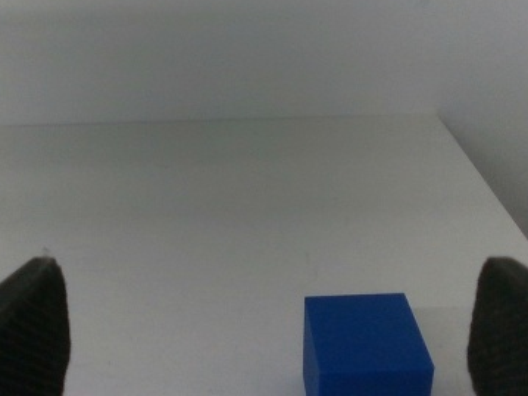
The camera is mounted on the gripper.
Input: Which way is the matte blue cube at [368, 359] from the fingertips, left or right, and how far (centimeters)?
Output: right: 5.4
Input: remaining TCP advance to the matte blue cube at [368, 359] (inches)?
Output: 5.8
